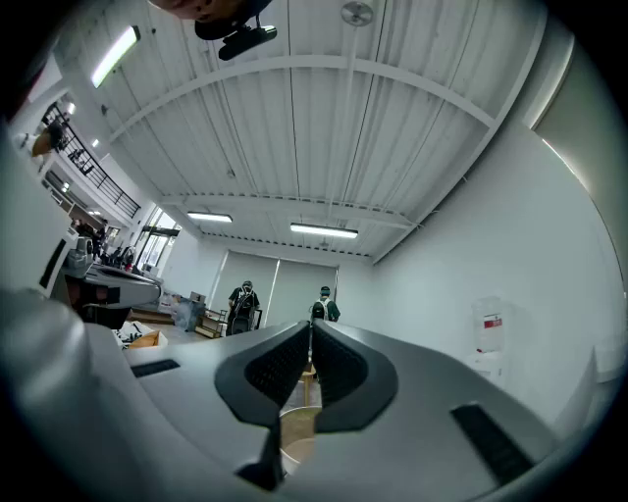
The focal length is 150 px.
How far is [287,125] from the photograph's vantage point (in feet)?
4.560

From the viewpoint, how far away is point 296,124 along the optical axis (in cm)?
137.0

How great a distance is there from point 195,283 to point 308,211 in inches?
168.87

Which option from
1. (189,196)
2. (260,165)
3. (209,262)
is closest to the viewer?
(260,165)

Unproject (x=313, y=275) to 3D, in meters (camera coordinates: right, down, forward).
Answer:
(0.071, 0.842, 4.343)

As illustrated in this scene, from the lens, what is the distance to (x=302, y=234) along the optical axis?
369.9 centimetres

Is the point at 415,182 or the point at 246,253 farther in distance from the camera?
the point at 246,253

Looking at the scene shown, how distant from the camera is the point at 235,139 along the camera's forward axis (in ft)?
5.161

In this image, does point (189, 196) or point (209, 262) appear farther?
point (209, 262)

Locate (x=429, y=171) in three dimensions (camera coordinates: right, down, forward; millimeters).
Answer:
(1580, -1016, 1527)

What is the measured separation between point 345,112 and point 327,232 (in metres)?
1.862

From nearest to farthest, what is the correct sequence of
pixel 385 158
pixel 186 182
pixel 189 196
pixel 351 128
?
pixel 351 128 < pixel 385 158 < pixel 186 182 < pixel 189 196

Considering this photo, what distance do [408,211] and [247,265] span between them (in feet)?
14.633

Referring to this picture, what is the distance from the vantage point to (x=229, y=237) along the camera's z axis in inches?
178.44

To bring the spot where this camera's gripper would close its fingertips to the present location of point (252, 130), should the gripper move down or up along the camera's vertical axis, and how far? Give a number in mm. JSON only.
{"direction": "up", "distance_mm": 1484}

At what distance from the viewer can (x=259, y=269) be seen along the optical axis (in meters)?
4.389

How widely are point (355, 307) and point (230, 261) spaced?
407.3cm

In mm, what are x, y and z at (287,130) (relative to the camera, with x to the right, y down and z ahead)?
(-270, -1361, 1454)

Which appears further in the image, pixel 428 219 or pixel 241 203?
pixel 241 203

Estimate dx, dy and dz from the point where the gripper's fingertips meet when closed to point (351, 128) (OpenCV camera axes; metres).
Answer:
(0.455, -1.355, 1.231)

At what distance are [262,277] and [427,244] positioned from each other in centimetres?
416.2

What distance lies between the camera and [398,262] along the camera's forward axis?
289.3cm

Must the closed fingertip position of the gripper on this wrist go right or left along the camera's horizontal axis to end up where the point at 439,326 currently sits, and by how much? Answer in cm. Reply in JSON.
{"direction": "right", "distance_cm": 168.8}

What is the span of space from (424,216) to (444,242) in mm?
561

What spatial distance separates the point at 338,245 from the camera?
3933 millimetres

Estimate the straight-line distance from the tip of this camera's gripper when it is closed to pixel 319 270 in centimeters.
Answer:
435.0

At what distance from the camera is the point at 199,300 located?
358.5 centimetres
